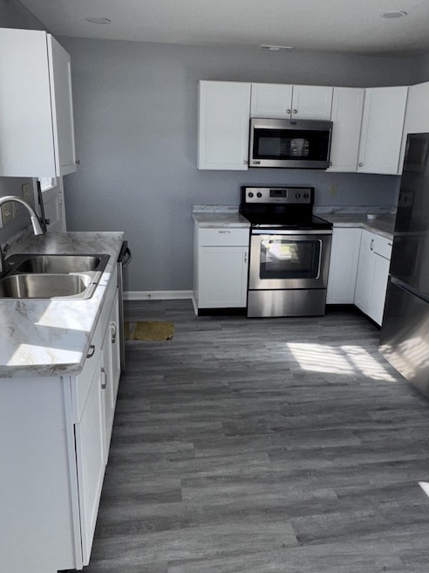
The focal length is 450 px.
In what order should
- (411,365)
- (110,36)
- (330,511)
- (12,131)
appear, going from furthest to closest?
(110,36) → (411,365) → (12,131) → (330,511)

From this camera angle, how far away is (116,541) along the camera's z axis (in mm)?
1835

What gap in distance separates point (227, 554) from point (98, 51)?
13.1 feet

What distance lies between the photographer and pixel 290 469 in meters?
2.25

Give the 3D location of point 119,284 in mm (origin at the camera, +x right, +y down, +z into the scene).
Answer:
(-597, -16, 2837)

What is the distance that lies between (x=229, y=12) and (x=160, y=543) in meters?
3.12

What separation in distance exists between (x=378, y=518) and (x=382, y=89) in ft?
11.4

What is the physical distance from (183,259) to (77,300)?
2.77 m

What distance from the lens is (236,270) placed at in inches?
162

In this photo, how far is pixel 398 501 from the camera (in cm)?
205

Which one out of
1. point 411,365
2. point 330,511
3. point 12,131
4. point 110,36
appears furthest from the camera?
point 110,36

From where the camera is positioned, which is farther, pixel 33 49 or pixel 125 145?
pixel 125 145

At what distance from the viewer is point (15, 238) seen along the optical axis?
2856mm

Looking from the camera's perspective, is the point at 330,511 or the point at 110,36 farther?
the point at 110,36

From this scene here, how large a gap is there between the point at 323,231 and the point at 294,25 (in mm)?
1700

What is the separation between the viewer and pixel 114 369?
99.9 inches

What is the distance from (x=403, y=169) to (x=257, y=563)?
2.56 metres

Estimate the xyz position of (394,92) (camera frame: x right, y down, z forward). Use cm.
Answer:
(158, -170, 383)

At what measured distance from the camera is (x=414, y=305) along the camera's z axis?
297 cm

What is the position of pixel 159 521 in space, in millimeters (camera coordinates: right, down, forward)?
(-232, 987, 1934)

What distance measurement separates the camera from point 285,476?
2.20 m

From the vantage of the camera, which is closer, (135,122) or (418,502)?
(418,502)

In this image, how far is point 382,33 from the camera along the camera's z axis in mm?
3408
